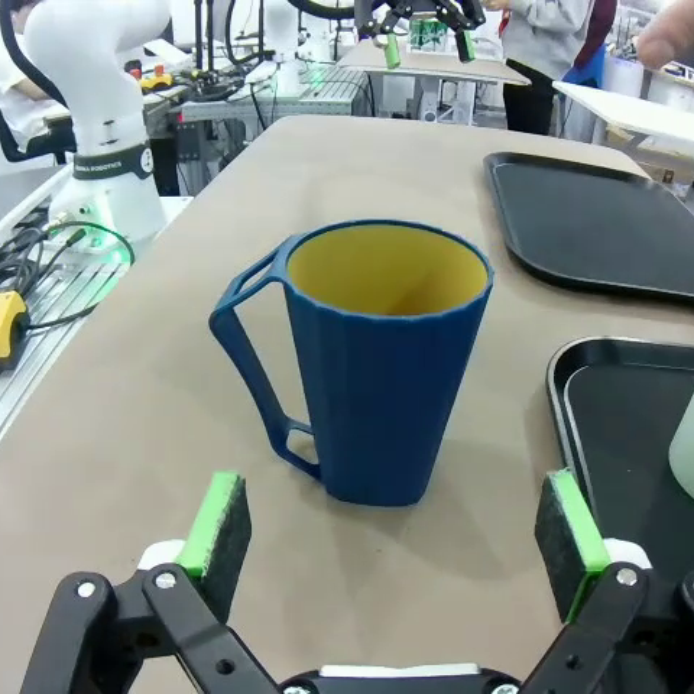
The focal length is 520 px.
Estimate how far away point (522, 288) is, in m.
0.416
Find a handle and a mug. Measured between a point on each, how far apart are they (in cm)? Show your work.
Handle: at (227, 328), depth ≈ 20.3 cm
Mug: at (385, 297), depth ≈ 23.7 cm
Gap across the image ≈ 6.5 cm
Depth gap = 23.7 - 20.3 = 3.4 cm
Total distance = √(gap across the image² + depth gap²) = √(6.5² + 3.4²) = 7.3 cm
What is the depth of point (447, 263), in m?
0.220
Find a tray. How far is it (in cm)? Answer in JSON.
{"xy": [619, 393], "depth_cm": 32.1}
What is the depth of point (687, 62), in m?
2.920
